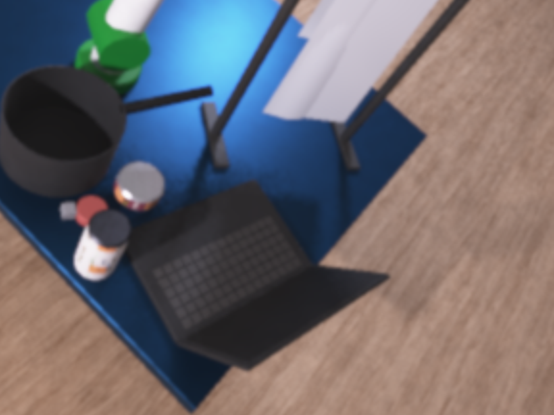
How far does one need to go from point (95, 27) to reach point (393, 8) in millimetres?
543

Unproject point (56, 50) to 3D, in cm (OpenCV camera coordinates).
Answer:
(-44.1, -31.3, 119.4)

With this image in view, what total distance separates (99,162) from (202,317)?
307 mm

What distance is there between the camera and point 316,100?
119.2cm

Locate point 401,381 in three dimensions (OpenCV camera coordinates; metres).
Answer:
(0.383, 0.532, 1.996)

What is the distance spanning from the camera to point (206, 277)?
1077 mm

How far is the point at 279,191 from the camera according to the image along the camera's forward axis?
49.29 inches

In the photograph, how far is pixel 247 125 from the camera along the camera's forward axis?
130.3 centimetres

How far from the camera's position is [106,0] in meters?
1.106

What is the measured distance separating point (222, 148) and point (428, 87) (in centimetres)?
185.2

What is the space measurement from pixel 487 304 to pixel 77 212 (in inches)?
67.54

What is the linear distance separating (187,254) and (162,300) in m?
0.096

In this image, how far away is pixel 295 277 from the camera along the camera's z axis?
1.135 m

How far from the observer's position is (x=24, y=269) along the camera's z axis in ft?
5.498

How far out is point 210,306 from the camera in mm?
1054

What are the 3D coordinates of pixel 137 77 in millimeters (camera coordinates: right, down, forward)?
(-279, -259, 1203)

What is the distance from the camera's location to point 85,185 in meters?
1.051
